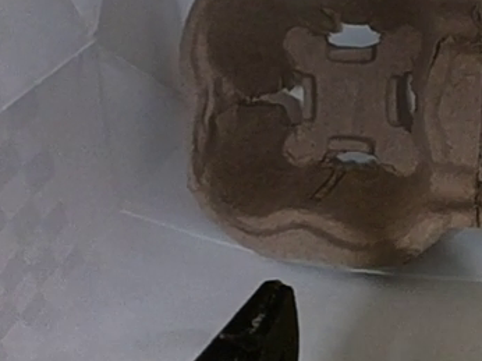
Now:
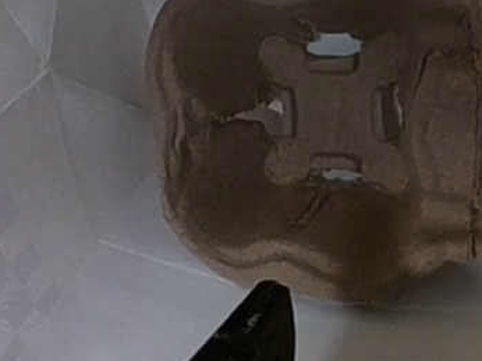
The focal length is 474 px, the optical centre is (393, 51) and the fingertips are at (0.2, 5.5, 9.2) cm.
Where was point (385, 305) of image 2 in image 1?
[394, 271]
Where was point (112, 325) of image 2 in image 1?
[132, 287]
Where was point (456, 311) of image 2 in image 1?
[459, 278]
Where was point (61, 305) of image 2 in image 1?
[85, 266]
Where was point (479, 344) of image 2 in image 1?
[481, 309]
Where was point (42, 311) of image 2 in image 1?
[66, 270]
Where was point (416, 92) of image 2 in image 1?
[430, 72]
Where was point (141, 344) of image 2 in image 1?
[160, 306]
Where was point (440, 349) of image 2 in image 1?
[444, 312]
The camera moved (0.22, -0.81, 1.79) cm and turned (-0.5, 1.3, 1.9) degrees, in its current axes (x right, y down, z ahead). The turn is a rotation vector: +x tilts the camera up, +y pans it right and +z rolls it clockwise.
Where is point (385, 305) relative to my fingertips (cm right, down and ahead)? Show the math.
Match in image 1: (394, 271)
Lens distortion: too large to triangulate
Estimated depth ≈ 15.5 cm
Right of the camera ≈ -0.3 cm
Down from the camera ≈ 9.2 cm
Offset = (right, down, depth) - fingertips = (-0.3, 9.2, 15.5) - (0.2, 5.5, 9.2) = (-0.5, 3.7, 6.3) cm
Between the fingers? no
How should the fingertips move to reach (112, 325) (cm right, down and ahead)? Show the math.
Match in image 1: (132, 287)
Lens distortion: too large to triangulate
Estimated depth ≈ 15.9 cm
Right of the camera ≈ -12.5 cm
Down from the camera ≈ 12.1 cm
Offset = (right, down, depth) - fingertips = (-12.5, 12.1, 15.9) - (0.2, 5.5, 9.2) = (-12.7, 6.6, 6.7) cm
Between the fingers? no
